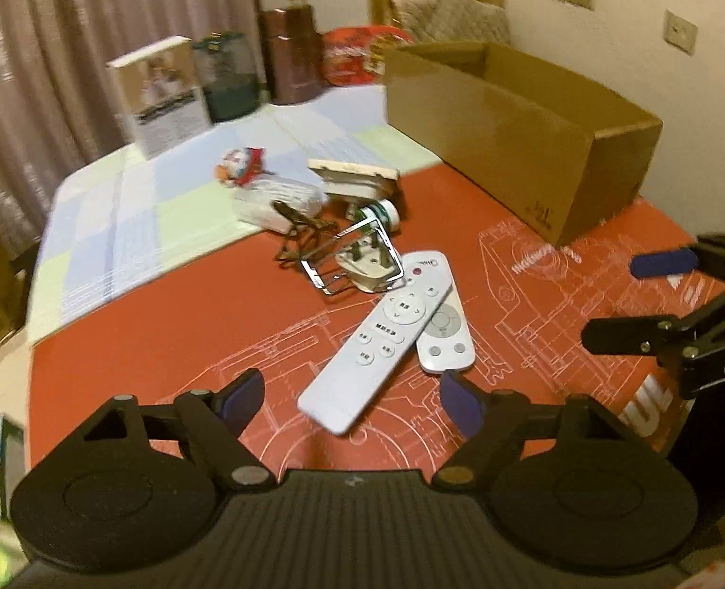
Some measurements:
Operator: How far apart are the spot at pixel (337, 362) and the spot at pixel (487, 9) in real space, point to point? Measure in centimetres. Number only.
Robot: 101.7
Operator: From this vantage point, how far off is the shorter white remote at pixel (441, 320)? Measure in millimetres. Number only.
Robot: 258
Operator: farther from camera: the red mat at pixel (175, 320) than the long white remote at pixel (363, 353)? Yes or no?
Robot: Yes.
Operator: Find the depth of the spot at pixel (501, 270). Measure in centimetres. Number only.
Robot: 30.8
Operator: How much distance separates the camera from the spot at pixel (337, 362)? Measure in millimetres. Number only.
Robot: 235
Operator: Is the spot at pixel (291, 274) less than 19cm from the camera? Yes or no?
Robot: No.
